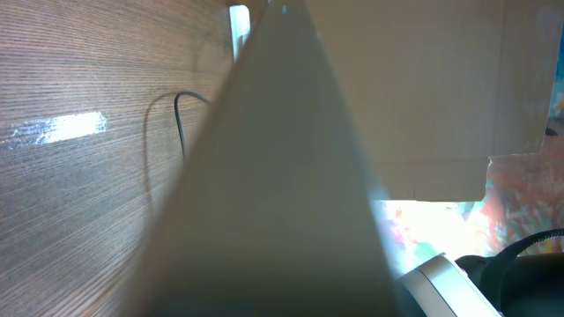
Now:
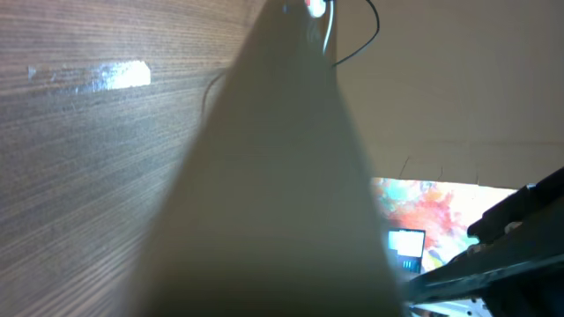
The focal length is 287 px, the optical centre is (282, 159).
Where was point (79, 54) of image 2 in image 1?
[40, 110]
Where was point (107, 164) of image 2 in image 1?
[66, 208]
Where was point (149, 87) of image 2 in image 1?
[105, 134]
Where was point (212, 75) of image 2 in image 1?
[165, 118]
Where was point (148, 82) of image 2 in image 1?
[104, 129]
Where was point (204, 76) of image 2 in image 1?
[157, 119]
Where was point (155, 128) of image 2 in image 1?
[112, 171]
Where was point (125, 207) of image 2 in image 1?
[83, 248]
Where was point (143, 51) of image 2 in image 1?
[99, 102]
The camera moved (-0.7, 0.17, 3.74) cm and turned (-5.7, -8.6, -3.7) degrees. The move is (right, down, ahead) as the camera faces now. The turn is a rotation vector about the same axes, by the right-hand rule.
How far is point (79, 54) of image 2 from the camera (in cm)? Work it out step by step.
Same point in image 1: (40, 110)
Lens distortion: small
Without the rotation = (40, 110) rotated by (5.7, 8.6, 3.7) degrees = (105, 74)
Parallax in x = 105 - 79 = 26 px
Pixels from centre = 105 - 282 = -177 px
Depth = (focal length * move right - pixels from centre * move ahead) / parallax = (287 * (-0.7) - (-177) * 3.74) / 26 = (-200.9 - (-661.98)) / 26 = 461.08 / 26 = 17.7 cm
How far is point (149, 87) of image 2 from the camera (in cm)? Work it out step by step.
Same point in image 1: (105, 134)
Lens distortion: small
Without the rotation = (105, 134) rotated by (5.7, 8.6, 3.7) degrees = (160, 98)
Parallax in x = 160 - 149 = 11 px
Pixels from centre = 160 - 282 = -122 px
Depth = (focal length * move right - pixels from centre * move ahead) / parallax = (287 * (-0.7) - (-122) * 3.74) / 11 = (-200.9 - (-456.28)) / 11 = 255.38 / 11 = 23.2 cm
